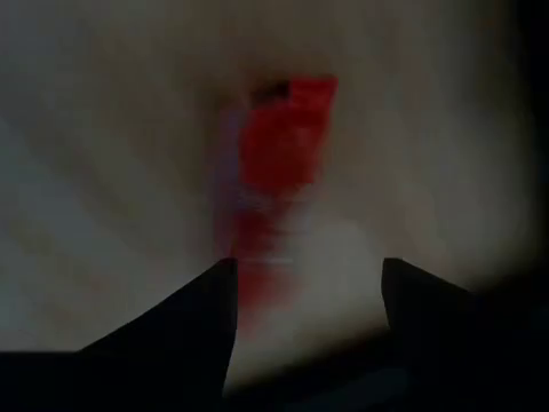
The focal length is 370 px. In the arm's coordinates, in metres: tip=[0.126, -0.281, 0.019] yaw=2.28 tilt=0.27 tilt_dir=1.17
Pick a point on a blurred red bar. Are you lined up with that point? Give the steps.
Blurred red bar: pixel (292, 131)
Spot straight below the gripper: (297, 216)
Gap right in the image: about -0.003 m
Gap up in the image: about 0.034 m
Image right, in the arm's axes = (cos(yaw), sin(yaw)) = (cos(2.28), sin(2.28)) = (-0.651, 0.759)
Image up, in the arm's axes = (-sin(yaw), cos(yaw)) = (-0.759, -0.651)
Move = gap right * image right + gap up * image up = -0.003 * (-0.651, 0.759) + 0.034 * (-0.759, -0.651) = (-0.024, -0.024) m
Target = tip + move = (0.126, -0.281) + (-0.024, -0.024) = (0.102, -0.305) m
Length of the move = sqrt((-0.024)^2 + (-0.024)^2) = 0.034 m
Lined up (within 0.02 m)? 0.034 >= 0.02, so no
